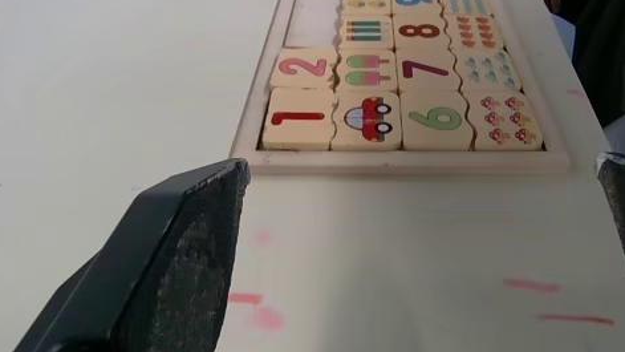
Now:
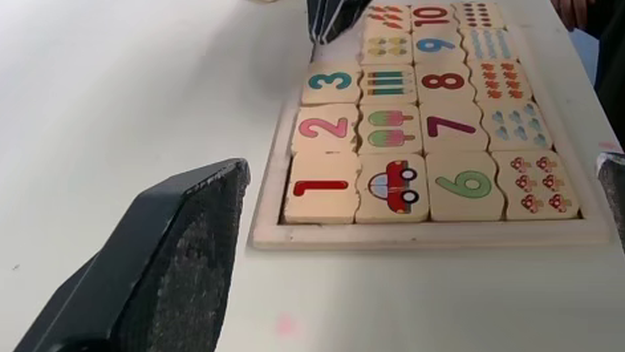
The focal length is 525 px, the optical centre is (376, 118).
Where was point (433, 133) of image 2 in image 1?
[408, 75]
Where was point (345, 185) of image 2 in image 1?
[322, 116]
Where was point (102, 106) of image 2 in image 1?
[84, 46]
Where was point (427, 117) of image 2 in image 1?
[403, 61]
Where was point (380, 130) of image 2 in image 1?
[357, 71]
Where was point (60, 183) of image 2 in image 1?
[41, 112]
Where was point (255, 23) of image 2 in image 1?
out of view
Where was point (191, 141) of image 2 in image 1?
[172, 78]
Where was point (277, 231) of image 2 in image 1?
[256, 156]
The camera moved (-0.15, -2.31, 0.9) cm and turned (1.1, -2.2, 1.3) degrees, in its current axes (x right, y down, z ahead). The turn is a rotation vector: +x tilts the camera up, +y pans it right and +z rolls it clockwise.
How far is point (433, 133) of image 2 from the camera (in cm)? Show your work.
In image 1: (408, 75)
Lens distortion: small
Without the rotation = (408, 75) rotated by (-1.1, 2.2, -1.3) degrees = (427, 84)
Disparity in y = 84 − 133 = -49 px
Pixels from centre = 84 − 118 = -34 px
Depth = (focal length × move down − pixels from centre × move ahead) ÷ disparity = (525 × (-2.31) − (-34) × 0.9) ÷ (-49) = (-1212.75 − (-30.6)) ÷ (-49) = -1182.15 ÷ (-49) = 24.1 cm
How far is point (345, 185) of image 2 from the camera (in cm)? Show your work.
In image 1: (322, 116)
Lens distortion: small
Without the rotation = (322, 116) rotated by (-1.1, 2.2, -1.3) degrees = (342, 127)
Disparity in y = 127 − 185 = -58 px
Pixels from centre = 127 − 118 = 9 px
Depth = (focal length × move down − pixels from centre × move ahead) ÷ disparity = (525 × (-2.31) − 9 × 0.9) ÷ (-58) = (-1212.75 − 8.1) ÷ (-58) = -1220.85 ÷ (-58) = 21.0 cm
